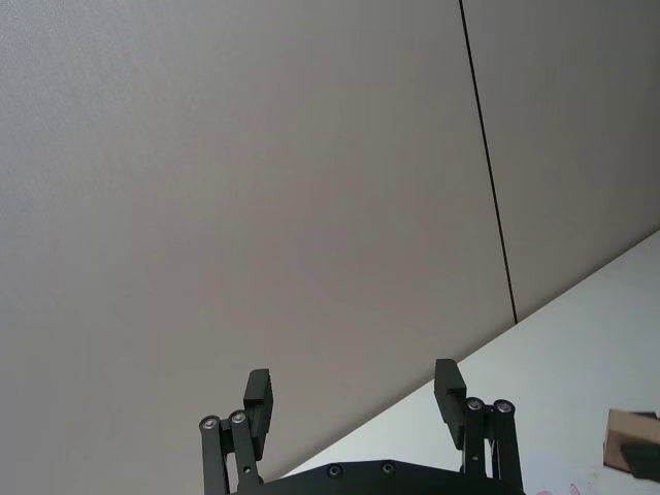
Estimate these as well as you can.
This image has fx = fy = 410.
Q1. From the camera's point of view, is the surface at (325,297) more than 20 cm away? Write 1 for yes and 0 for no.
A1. 1

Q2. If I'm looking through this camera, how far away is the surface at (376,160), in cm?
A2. 40.6 cm, roughly.

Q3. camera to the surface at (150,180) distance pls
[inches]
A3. The camera is 12.4 in from the surface at (150,180).

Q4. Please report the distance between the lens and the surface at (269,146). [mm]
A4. Close to 355 mm.

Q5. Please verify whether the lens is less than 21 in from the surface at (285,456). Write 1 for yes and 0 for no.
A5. 1

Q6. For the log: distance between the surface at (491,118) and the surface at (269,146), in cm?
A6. I'd say 27.1 cm.

